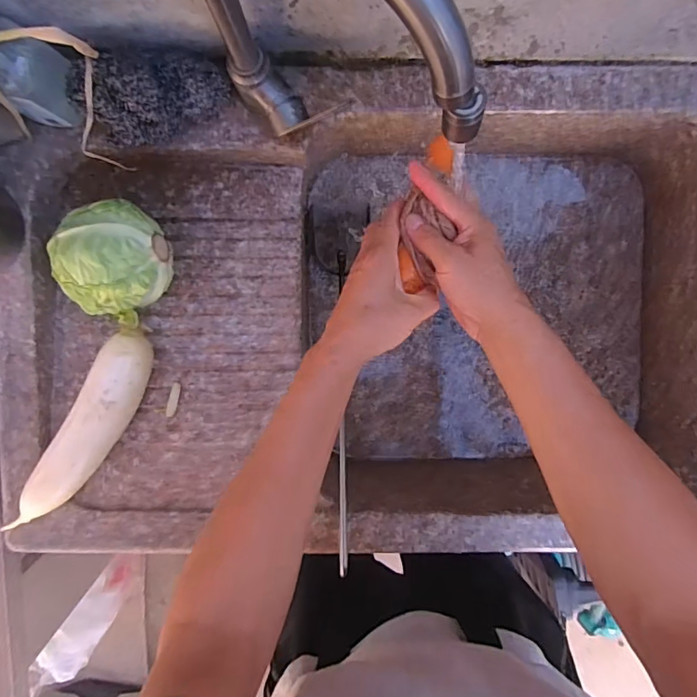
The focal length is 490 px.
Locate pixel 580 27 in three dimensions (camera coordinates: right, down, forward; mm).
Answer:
(213, -295, 424)

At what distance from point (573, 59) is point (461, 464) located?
0.517 metres

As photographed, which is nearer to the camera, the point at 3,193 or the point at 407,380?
the point at 3,193

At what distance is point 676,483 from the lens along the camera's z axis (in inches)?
12.54

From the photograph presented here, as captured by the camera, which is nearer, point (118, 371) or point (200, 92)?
point (200, 92)

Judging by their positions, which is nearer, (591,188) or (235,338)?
(235,338)

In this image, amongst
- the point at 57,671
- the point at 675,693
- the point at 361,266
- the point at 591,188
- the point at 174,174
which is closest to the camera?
the point at 675,693

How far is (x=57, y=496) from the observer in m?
0.512

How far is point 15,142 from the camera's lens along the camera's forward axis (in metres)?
0.488

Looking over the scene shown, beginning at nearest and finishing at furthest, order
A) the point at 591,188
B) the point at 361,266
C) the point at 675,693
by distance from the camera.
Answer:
the point at 675,693
the point at 361,266
the point at 591,188

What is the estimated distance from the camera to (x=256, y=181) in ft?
1.827

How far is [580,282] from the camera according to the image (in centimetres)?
69.4

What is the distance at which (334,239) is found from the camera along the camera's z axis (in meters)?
0.663

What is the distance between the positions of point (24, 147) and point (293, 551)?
47.9cm

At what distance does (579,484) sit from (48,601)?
695mm

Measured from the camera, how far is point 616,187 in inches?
26.40

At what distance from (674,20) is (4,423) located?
30.02 inches

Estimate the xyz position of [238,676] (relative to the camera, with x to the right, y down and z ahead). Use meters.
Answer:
(-0.068, 0.200, 0.319)

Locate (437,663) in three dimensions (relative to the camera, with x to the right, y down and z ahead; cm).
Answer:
(6.2, 21.5, 35.7)

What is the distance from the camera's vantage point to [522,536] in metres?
0.559

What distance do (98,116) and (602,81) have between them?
50.6 centimetres

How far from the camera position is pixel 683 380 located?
24.46 inches

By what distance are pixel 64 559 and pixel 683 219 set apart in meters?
0.945
